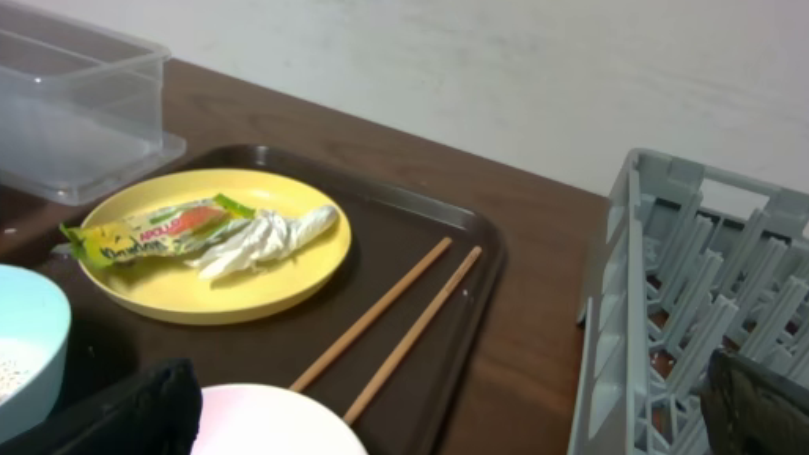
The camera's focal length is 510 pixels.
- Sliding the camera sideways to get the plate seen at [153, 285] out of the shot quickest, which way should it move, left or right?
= right
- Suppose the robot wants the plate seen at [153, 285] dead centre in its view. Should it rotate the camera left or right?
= left
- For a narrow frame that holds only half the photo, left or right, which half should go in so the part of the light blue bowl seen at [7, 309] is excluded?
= right
